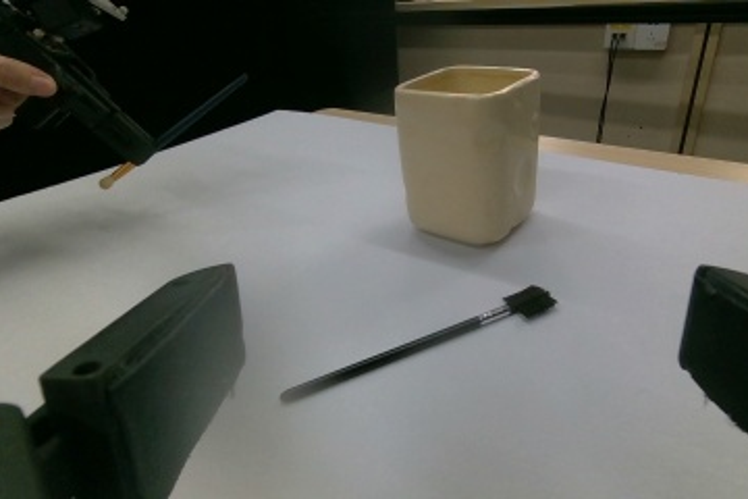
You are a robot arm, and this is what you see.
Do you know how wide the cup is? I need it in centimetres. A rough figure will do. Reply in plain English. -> roughly 10cm
